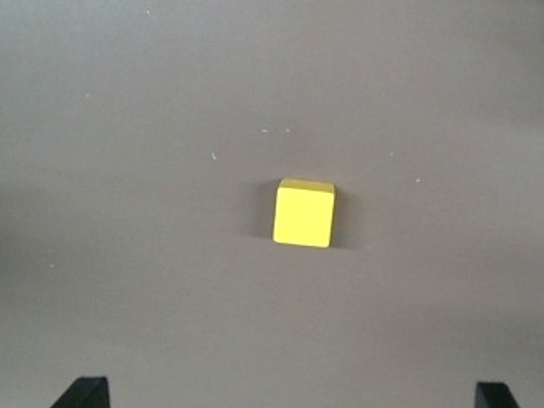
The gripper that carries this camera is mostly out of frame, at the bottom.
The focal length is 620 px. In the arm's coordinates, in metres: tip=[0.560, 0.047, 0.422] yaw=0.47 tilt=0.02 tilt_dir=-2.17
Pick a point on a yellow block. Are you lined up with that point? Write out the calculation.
Yellow block: at (305, 204)
Going straight down, the gripper lands at: (329, 182)
Offset right in the image ≈ -0.019 m
Offset up in the image ≈ -0.013 m
Image right, in the arm's axes = (cos(yaw), sin(yaw)) = (cos(0.47), sin(0.47)) = (0.892, 0.453)
Image up, in the arm's axes = (-sin(yaw), cos(yaw)) = (-0.453, 0.892)
Move = offset right × image right + offset up × image up = -0.019 × (0.892, 0.453) + (-0.013) × (-0.453, 0.892) = (-0.011, -0.020) m
Target = tip + move = (0.560, 0.047) + (-0.011, -0.020) = (0.549, 0.027) m
Length of the move = √((-0.011)² + (-0.020)²) = 0.023 m
Lined up (within 0.02 m)? 0.023 ≥ 0.02, so no
